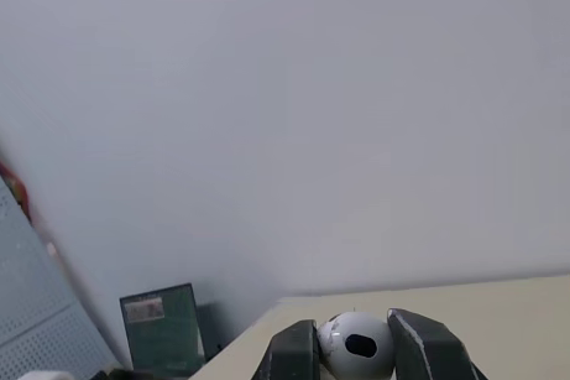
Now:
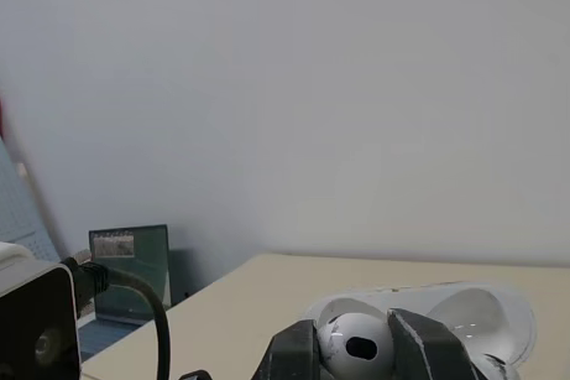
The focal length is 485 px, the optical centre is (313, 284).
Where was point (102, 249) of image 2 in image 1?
[133, 314]
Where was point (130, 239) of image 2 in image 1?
[159, 301]
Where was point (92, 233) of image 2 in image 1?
[122, 300]
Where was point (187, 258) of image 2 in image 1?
[214, 311]
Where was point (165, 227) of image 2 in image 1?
[189, 285]
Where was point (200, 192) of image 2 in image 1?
[218, 247]
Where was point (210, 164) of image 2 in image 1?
[223, 220]
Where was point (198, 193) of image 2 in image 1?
[216, 249]
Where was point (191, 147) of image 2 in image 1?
[203, 208]
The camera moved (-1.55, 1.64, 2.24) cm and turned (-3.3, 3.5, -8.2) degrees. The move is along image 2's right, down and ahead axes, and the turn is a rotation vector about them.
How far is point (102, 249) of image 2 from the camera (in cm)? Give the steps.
Same point in image 1: (133, 314)
Lens distortion: small
With the camera's turn undone = (133, 314) rotated by (3.3, -3.5, 8.2) degrees = (98, 258)
Disparity in y = 258 - 249 = 9 px, too small to triangulate
Depth ~ 109.8 cm
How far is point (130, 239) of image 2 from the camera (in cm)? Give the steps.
Same point in image 1: (159, 301)
Lens distortion: small
With the camera's turn undone = (159, 301) rotated by (3.3, -3.5, 8.2) degrees = (127, 248)
Disparity in y = 248 - 239 = 9 px, too small to triangulate
Depth ~ 103.6 cm
